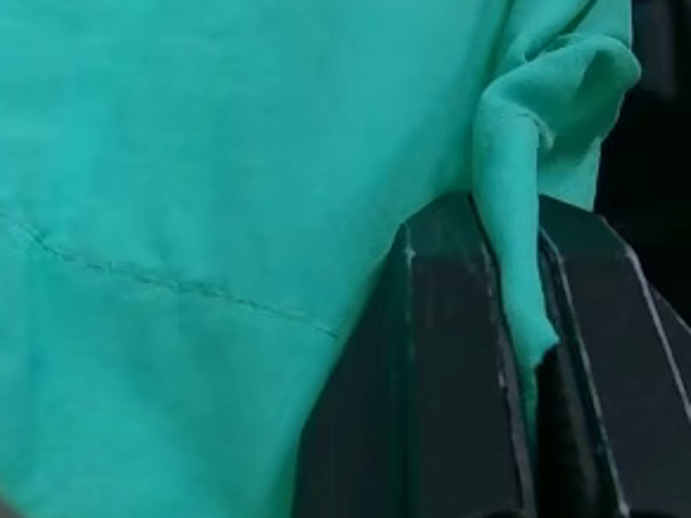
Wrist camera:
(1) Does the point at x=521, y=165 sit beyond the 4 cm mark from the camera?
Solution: Yes.
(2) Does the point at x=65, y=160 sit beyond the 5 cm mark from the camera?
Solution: Yes.
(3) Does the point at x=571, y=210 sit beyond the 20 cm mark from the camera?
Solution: No.
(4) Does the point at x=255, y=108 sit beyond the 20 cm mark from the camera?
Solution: No.
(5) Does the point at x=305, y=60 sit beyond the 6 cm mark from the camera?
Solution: Yes.
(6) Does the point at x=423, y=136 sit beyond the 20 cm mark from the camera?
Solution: No.
